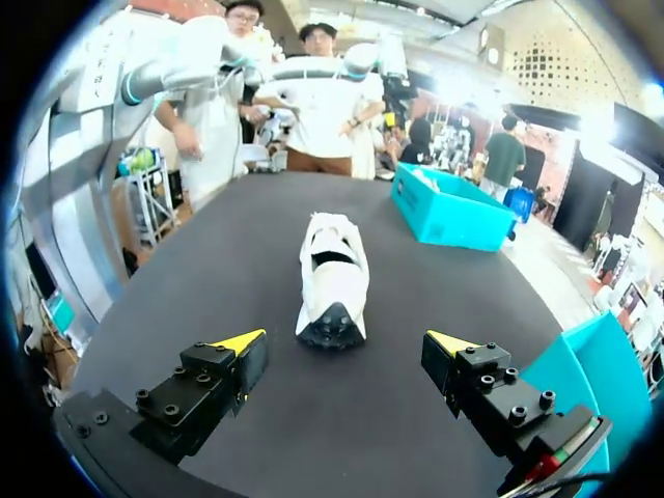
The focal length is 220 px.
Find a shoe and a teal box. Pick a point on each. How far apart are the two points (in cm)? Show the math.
Shoe: pixel (330, 315), depth ≈ 22.8 cm
Teal box: pixel (458, 217), depth ≈ 50.6 cm
Offset across the image ≈ 34.5 cm
Depth offset = 50.6 − 22.8 = 27.8 cm
Straight-line distance = √(offset across the image² + depth offset²) = √(34.5² + 27.8²) = 44.3 cm
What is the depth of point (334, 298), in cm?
22.5
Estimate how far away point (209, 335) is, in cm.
24.6
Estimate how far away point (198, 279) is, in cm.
32.8
